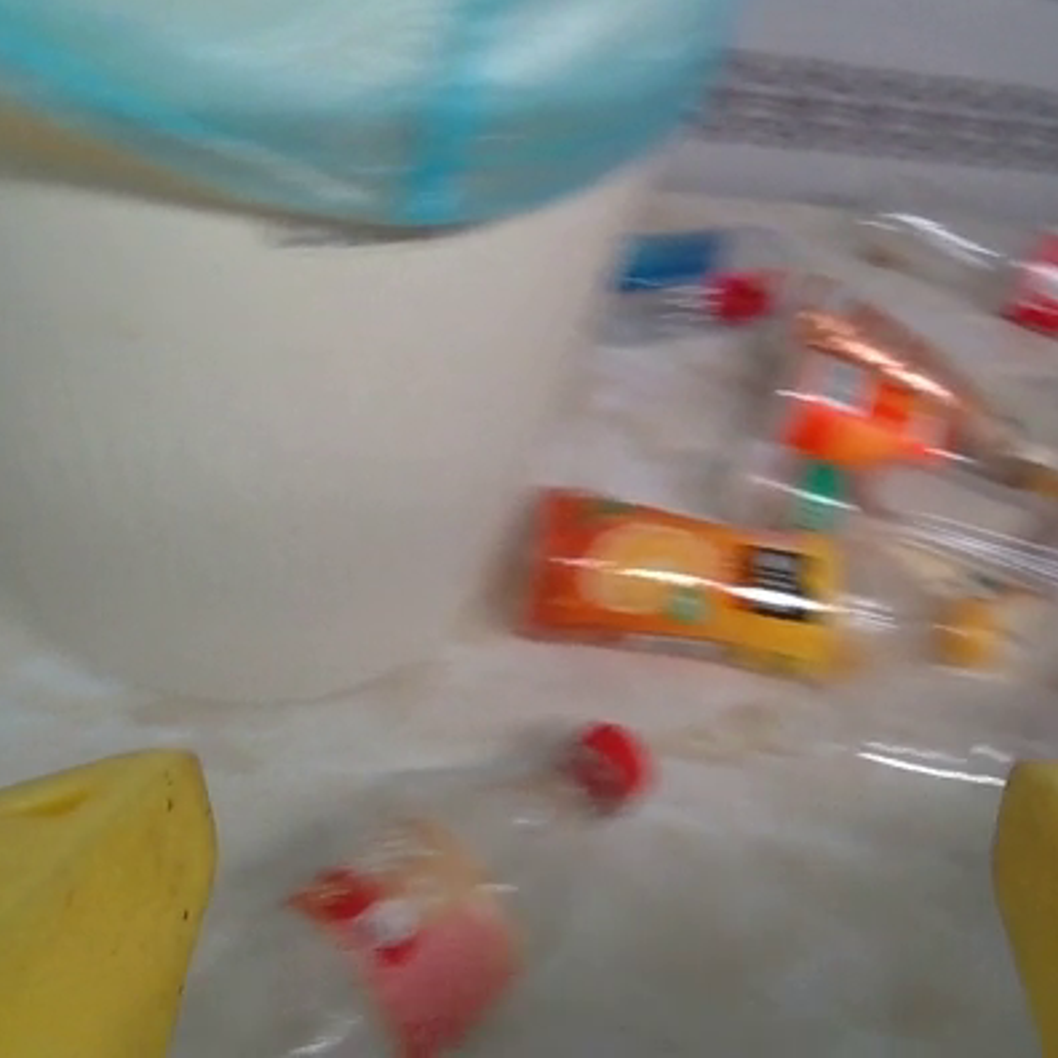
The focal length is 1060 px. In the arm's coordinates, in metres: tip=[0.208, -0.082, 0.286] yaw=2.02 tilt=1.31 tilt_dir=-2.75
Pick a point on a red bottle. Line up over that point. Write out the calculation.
Red bottle: pixel (407, 952)
Spot straight below the gripper: below the picture
Offset right in the picture: about -0.003 m
Offset up in the picture: about 0.074 m
Picture right, in the arm's axes = (cos(yaw), sin(yaw)) = (cos(2.02), sin(2.02)) = (-0.434, 0.901)
Picture up, in the arm's axes = (-sin(yaw), cos(yaw)) = (-0.901, -0.434)
Move = offset right * picture right + offset up * picture up = -0.003 * (-0.434, 0.901) + 0.074 * (-0.901, -0.434) = (-0.065, -0.035) m
Goal = tip + move = (0.208, -0.082) + (-0.065, -0.035) = (0.143, -0.117) m
Distance to move = sqrt((-0.065)^2 + (-0.035)^2) = 0.074 m
Lined up to begin with (within 0.02 m)? 0.074 >= 0.02, so no
